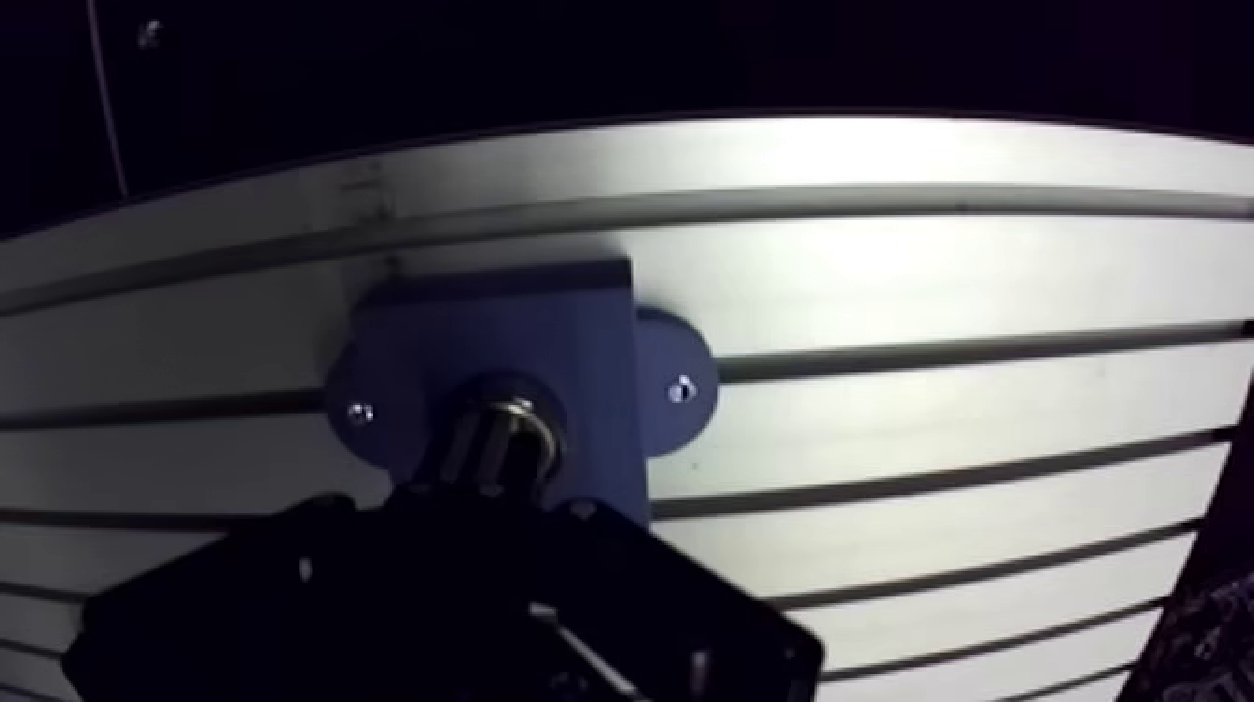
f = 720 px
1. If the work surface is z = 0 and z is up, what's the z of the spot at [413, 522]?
96 millimeters
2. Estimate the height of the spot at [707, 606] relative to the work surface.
111 millimeters
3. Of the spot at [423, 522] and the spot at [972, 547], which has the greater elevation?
The spot at [423, 522]
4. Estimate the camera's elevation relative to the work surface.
190 millimeters
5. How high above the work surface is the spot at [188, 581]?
112 millimeters
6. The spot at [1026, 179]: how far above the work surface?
0 millimeters
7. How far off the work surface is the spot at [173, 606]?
118 millimeters
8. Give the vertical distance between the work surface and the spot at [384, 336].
22 millimeters
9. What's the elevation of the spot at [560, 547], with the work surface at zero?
95 millimeters
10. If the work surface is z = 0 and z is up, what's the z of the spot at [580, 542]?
95 millimeters
